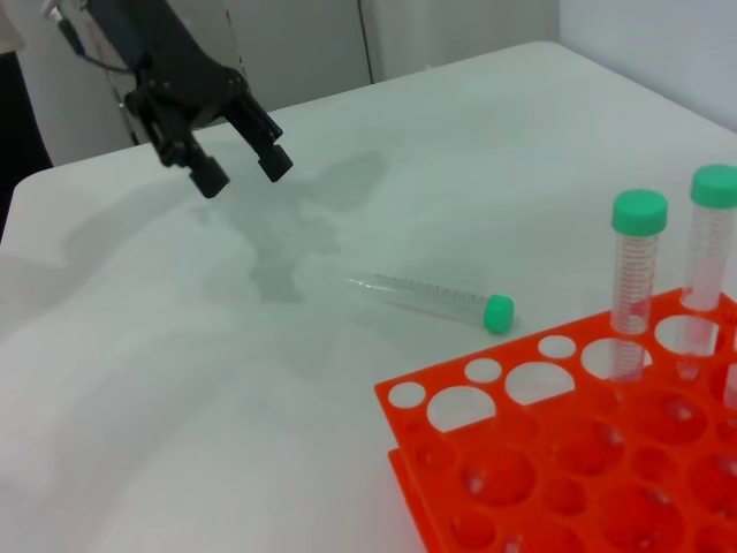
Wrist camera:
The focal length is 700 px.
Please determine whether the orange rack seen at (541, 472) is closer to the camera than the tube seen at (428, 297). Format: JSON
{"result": true}
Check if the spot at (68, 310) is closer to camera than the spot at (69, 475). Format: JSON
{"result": false}
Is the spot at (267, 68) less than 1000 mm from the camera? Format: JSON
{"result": false}
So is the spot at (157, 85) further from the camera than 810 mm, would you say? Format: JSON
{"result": false}
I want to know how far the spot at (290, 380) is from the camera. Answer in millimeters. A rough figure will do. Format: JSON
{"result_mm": 424}
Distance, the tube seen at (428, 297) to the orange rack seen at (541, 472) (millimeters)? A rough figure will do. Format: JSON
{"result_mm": 214}
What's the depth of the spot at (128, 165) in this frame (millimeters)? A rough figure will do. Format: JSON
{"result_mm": 702}
